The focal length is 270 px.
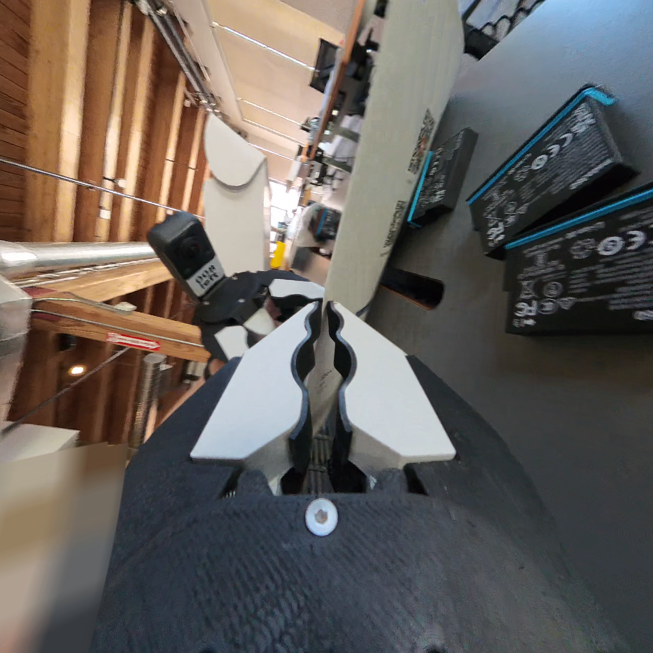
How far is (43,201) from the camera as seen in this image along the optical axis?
2877 mm

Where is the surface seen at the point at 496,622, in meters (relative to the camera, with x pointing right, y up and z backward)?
(0.024, -0.042, -0.039)

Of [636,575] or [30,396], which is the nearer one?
[636,575]

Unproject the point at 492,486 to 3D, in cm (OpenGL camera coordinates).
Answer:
(3.6, -3.4, -5.8)

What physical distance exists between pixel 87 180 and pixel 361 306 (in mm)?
4779

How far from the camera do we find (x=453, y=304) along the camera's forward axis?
15.5 cm

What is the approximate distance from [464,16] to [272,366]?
2.443 meters

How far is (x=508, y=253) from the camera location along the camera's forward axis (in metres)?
0.111

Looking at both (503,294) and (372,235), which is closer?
(503,294)

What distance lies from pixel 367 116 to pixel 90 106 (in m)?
4.895

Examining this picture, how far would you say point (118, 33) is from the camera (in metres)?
3.111

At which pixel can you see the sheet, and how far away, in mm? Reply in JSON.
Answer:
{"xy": [371, 177], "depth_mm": 141}

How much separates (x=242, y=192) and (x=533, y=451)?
415 millimetres

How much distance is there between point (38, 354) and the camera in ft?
10.624

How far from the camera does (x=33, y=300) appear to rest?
2399 millimetres

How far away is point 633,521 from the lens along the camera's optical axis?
6.8 cm

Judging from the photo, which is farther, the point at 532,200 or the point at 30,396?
the point at 30,396

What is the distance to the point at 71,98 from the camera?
107.74 inches
